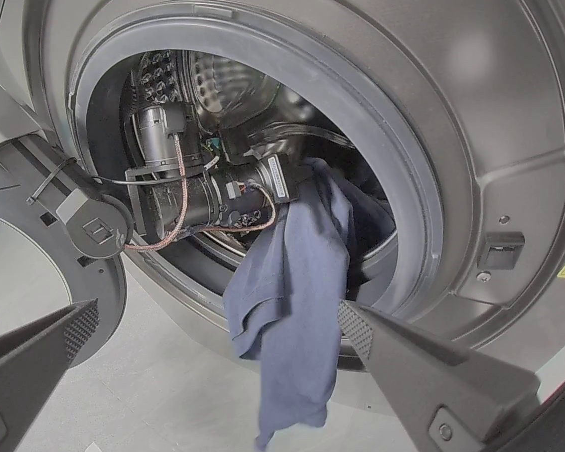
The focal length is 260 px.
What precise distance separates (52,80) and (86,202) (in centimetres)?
12.4

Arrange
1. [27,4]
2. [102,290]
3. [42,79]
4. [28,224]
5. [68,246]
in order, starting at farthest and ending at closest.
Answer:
1. [102,290]
2. [68,246]
3. [28,224]
4. [42,79]
5. [27,4]

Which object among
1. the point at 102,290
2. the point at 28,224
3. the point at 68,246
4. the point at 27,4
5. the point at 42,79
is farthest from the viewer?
the point at 102,290

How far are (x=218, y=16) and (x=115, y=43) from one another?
7.1cm

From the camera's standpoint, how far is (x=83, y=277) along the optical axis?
0.29m

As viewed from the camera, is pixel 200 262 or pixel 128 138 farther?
pixel 200 262

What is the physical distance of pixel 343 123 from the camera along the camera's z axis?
0.335 ft

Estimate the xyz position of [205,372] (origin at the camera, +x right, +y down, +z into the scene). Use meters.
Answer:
(-0.160, 0.353, 0.574)

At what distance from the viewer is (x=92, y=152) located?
0.20m

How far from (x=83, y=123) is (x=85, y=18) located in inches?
3.80

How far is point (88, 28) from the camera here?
0.10m

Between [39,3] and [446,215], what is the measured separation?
288 millimetres

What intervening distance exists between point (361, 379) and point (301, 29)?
0.36 metres

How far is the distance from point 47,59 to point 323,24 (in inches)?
9.01

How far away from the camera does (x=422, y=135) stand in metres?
0.10

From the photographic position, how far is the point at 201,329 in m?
0.47

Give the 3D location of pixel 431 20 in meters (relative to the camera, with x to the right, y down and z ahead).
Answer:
(0.054, -0.063, 0.067)

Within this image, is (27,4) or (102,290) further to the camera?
(102,290)

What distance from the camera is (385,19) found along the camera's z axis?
7.3 centimetres

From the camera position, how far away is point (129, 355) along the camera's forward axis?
0.63 meters

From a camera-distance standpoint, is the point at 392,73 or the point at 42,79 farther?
the point at 42,79

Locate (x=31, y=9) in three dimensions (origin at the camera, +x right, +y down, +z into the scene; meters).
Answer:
(-0.174, -0.153, 0.086)

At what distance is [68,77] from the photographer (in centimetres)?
14.0
